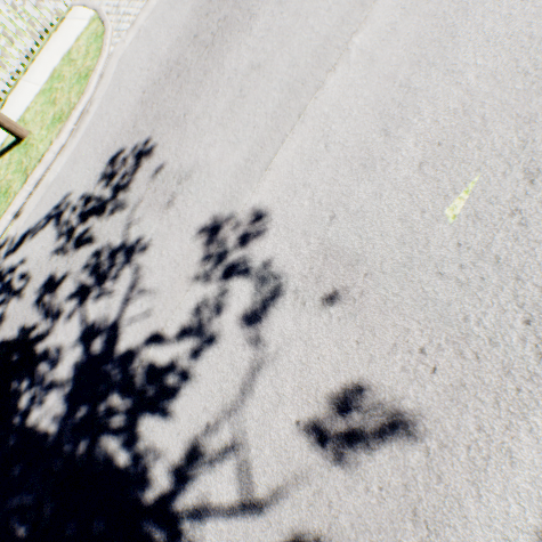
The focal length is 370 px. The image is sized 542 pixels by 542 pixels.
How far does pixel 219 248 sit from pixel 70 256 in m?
2.63

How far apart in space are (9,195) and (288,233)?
225 inches

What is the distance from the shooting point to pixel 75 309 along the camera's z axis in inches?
186

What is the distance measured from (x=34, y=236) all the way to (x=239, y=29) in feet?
14.8

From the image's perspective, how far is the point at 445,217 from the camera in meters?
3.11

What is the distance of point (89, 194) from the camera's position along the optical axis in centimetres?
555

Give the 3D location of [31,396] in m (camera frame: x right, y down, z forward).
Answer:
(-3.05, 1.60, 4.52)

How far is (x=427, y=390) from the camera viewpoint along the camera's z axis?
2.73m

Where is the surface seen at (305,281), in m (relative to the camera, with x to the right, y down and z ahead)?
(0.32, 0.10, 3.45)

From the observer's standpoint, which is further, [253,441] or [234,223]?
[234,223]

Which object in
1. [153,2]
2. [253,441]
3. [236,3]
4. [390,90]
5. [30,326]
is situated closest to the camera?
[253,441]

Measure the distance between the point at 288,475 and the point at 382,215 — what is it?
236cm

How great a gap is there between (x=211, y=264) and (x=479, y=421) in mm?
2775

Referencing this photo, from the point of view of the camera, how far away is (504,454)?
95.3 inches

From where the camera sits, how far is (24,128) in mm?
6966

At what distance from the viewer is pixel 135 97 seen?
19.4ft

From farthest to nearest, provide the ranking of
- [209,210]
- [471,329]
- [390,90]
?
[209,210] → [390,90] → [471,329]

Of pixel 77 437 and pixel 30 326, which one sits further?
pixel 30 326

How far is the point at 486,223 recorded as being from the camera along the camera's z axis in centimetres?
296

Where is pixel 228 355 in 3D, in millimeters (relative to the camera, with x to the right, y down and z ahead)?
(-413, 820, 3522)

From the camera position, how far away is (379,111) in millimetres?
3766

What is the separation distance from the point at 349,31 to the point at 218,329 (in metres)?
3.75

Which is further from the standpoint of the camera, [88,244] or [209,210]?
[88,244]
